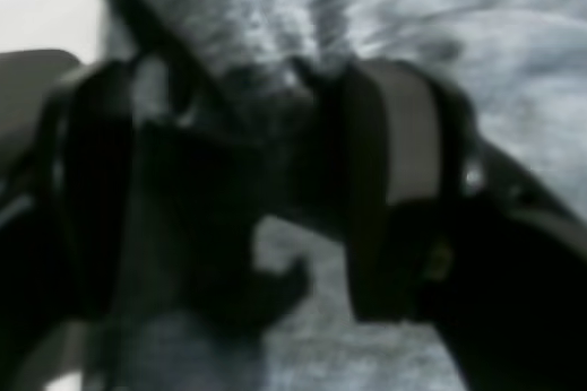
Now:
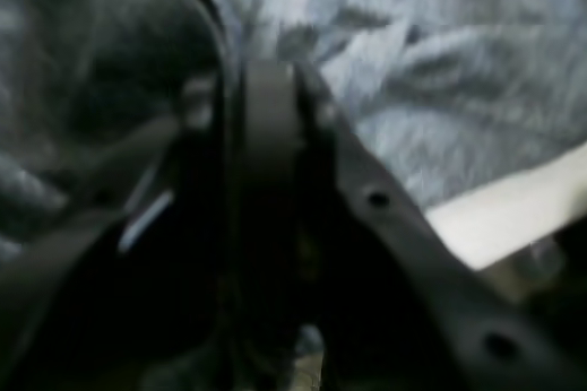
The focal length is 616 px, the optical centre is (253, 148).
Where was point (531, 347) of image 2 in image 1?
on the gripper
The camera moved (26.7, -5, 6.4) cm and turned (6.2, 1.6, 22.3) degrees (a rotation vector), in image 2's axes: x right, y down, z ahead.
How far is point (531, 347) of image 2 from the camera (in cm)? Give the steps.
Same point in image 1: it moves with the camera, so can't triangulate
Depth ≈ 6.3 cm
